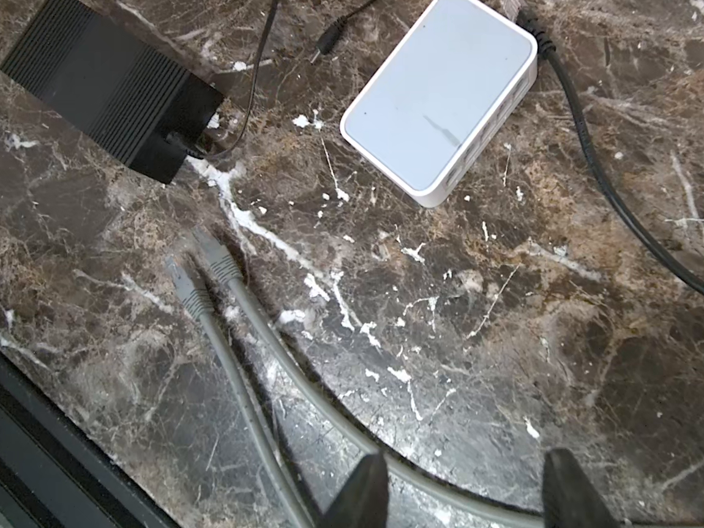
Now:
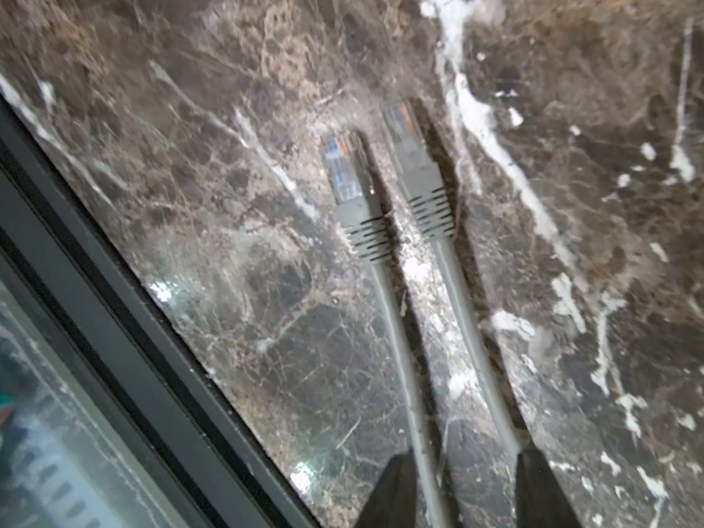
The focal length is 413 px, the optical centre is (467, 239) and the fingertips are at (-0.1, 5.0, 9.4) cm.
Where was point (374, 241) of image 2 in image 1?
[200, 302]
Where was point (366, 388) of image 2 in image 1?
[218, 408]
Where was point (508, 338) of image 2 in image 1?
[291, 326]
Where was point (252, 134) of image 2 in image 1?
[132, 281]
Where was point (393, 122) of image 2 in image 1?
[202, 239]
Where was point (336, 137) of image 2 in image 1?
[173, 258]
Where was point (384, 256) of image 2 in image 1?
[209, 311]
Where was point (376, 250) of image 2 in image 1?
[202, 307]
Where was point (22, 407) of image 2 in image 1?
out of view
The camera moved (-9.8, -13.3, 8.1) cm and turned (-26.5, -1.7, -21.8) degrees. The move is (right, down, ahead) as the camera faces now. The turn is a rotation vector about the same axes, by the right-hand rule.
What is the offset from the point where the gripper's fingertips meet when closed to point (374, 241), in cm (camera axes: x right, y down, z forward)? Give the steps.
Same point in image 1: (200, 302)
Lens distortion: small
With the camera's turn undone = (200, 302) rotated by (26.5, 1.7, 21.8) degrees = (226, -2)
Shift in y = -2 - 241 = -243 px
Pixels from centre = -2 - 239 = -241 px
Depth = (focal length * move down - pixels from centre * move ahead) / shift = (413 * (-13.3) - (-241) * 8.1) / (-243) = (-5492.9 - (-1952.1)) / (-243) = -3540.8 / (-243) = 14.6 cm
Right of the camera = (x - centre x) * depth / focal length = (374 - 467) * 14.6 / 413 = -3.3 cm
Down from the camera = (y - centre y) * depth / focal length = (241 - 239) * 14.6 / 413 = 0.1 cm
From the fingertips = (right, down, depth) - fingertips = (-3.3, 0.1, 14.6) - (-0.1, 5.0, 9.4) = (-3.2, -4.9, 5.2) cm
Between the fingers? no
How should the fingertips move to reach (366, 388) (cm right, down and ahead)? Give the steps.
Same point in image 1: (218, 408)
Lens distortion: small
With the camera's turn undone = (218, 408) rotated by (26.5, 1.7, 21.8) degrees = (233, 115)
Shift in y = 115 - 388 = -273 px
Pixels from centre = 115 - 239 = -124 px
Depth = (focal length * move down - pixels from centre * move ahead) / shift = (413 * (-13.3) - (-124) * 8.1) / (-273) = (-5492.9 - (-1004.4)) / (-273) = -4488.5 / (-273) = 16.4 cm
Right of the camera: about -4.0 cm
Down from the camera: about 5.6 cm
From the fingertips = (right, down, depth) - fingertips = (-4.0, 5.6, 16.4) - (-0.1, 5.0, 9.4) = (-3.9, 0.6, 7.0) cm
Between the fingers? no
